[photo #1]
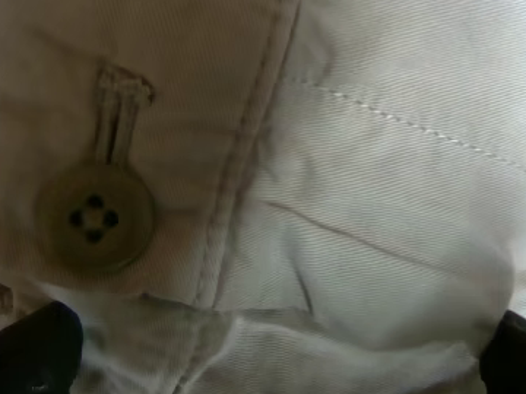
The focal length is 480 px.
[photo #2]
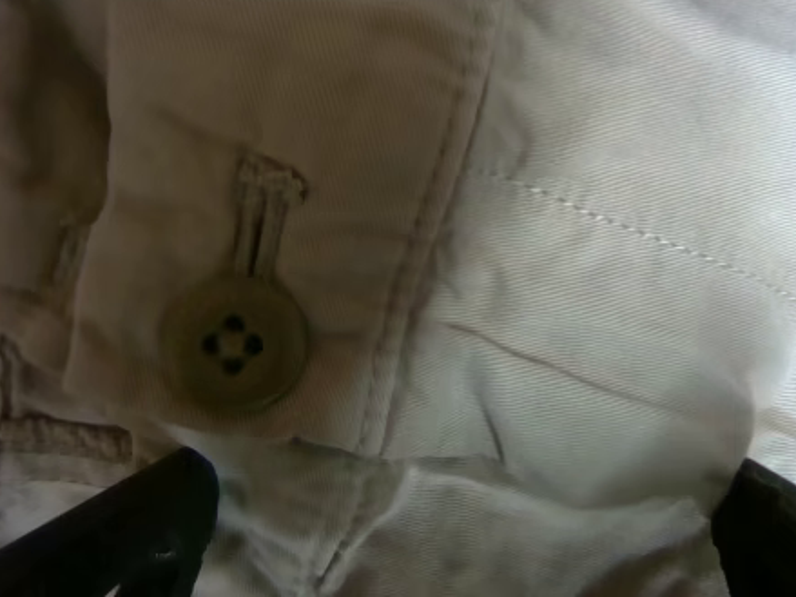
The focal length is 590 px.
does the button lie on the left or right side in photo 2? left
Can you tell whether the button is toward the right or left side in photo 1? left
